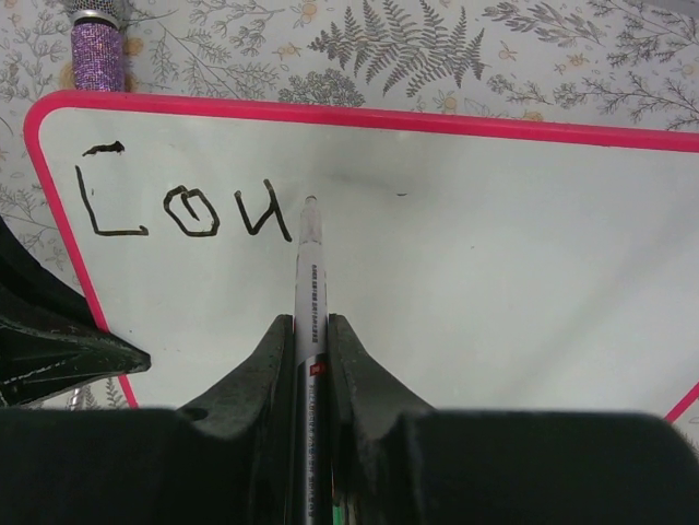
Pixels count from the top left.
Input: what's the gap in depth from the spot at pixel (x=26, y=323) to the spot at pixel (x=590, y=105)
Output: roughly 19.6 centimetres
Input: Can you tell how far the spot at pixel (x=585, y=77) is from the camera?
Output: roughly 43.2 centimetres
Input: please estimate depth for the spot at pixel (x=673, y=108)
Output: roughly 43.1 centimetres
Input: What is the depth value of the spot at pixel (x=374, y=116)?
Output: roughly 18.4 centimetres
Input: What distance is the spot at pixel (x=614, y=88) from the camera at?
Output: roughly 43.1 centimetres
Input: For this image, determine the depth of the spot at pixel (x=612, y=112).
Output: roughly 42.8 centimetres
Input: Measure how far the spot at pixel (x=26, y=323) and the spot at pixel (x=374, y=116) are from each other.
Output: roughly 20.4 centimetres
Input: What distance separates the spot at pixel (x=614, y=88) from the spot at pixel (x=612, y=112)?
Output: roughly 2.2 centimetres
